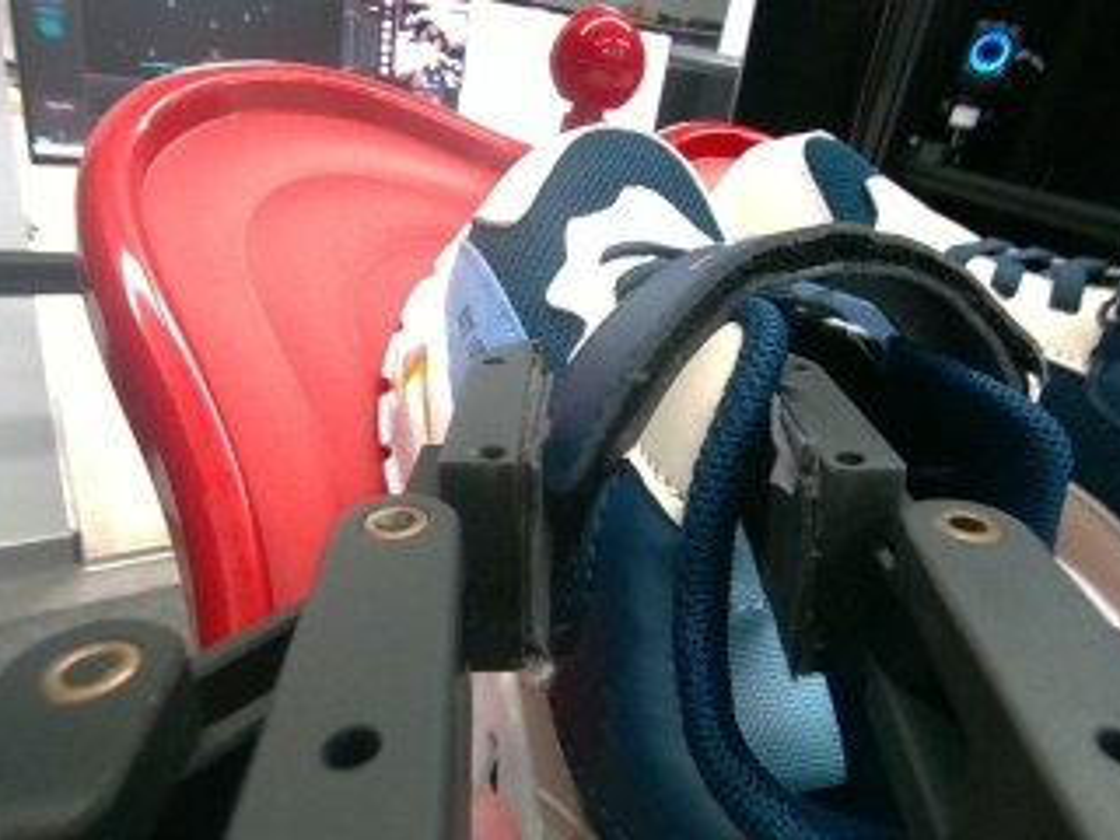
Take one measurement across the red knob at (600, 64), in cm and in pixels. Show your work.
Actual span ~ 3.2 cm
Endpoints: (551, 74), (647, 56)
Span in the image = sqrt((647 - 551)**2 + (74 - 56)**2) = 98 px
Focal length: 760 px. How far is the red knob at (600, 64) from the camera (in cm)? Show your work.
Depth = focal length * actual span / span in the image = 760 * 3.2 / 98 = 24.8 cm
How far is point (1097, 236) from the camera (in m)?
1.091
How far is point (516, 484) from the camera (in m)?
0.082
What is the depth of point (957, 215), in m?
1.273
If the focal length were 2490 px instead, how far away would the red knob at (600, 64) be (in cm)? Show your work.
Depth = focal length * actual span / span in the image = 2490 * 3.2 / 98 = 81.3 cm
